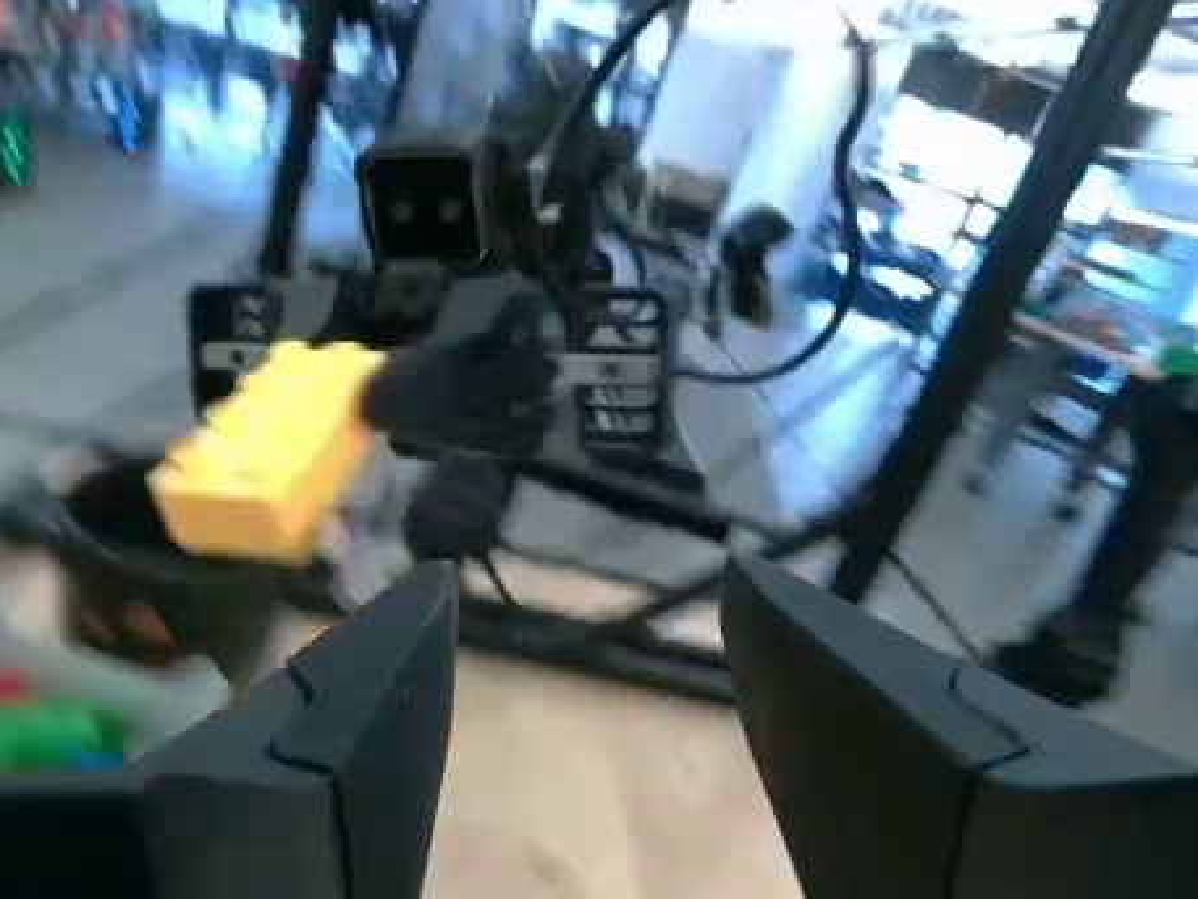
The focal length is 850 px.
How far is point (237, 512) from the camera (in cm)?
20.1
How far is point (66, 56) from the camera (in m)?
4.587
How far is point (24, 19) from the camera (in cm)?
418.1
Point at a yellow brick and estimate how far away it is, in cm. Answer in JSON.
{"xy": [252, 478], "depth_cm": 20.0}
